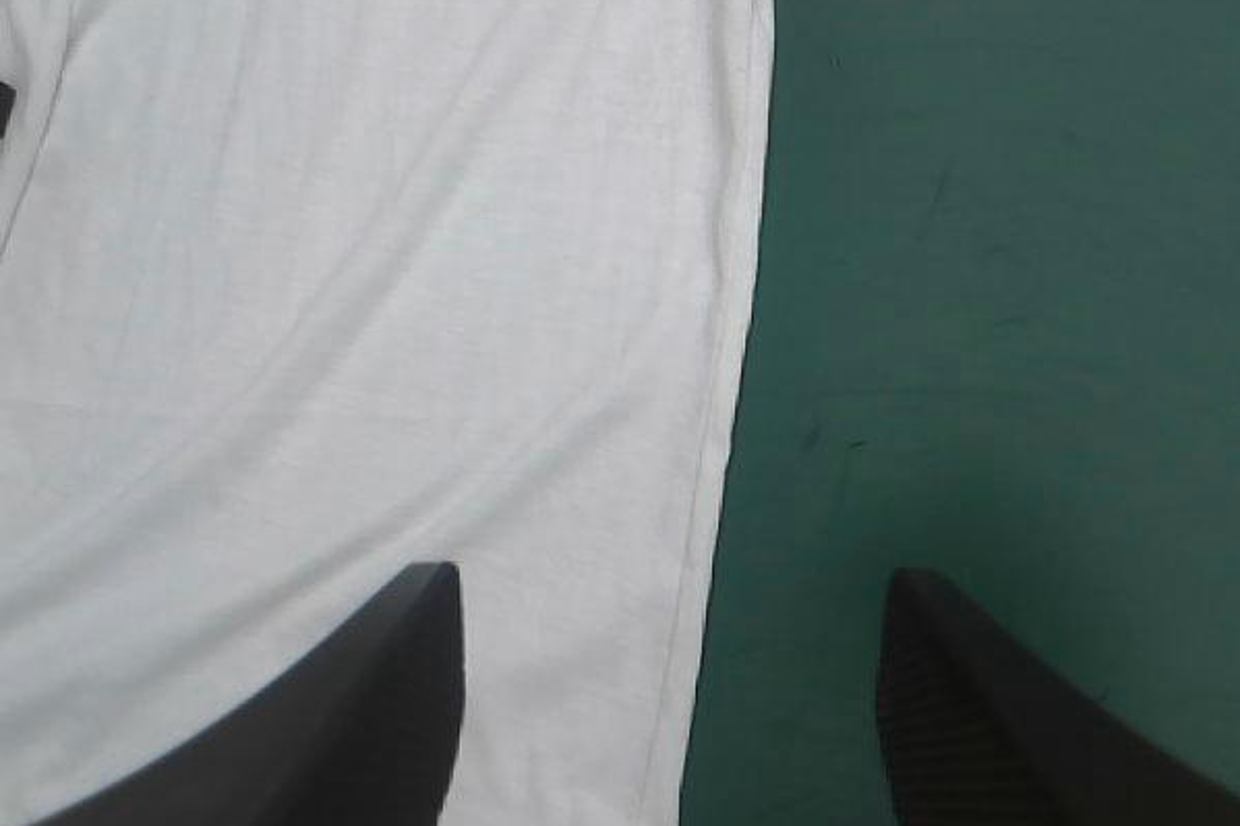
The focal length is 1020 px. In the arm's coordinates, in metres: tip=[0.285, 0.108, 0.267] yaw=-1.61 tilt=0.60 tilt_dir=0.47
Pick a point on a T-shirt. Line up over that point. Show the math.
T-shirt: at (379, 205)
Spot straight below the gripper: (864, 579)
Gap right in the image ≈ -0.164 m
Gap up in the image ≈ 0.123 m
Image right, in the arm's axes = (cos(yaw), sin(yaw)) = (cos(-1.61), sin(-1.61)) = (-0.039, -0.999)
Image up, in the arm's axes = (-sin(yaw), cos(yaw)) = (0.999, -0.039)
Move = gap right · image right + gap up · image up = -0.164 · (-0.039, -0.999) + 0.123 · (0.999, -0.039) = (0.129, 0.159) m
Target = tip + move = (0.285, 0.108) + (0.129, 0.159) = (0.414, 0.267) m
Length of the move = √(0.129² + 0.159²) = 0.205 m
Already lined up (within 0.02 m)? 0.205 ≥ 0.02, so no
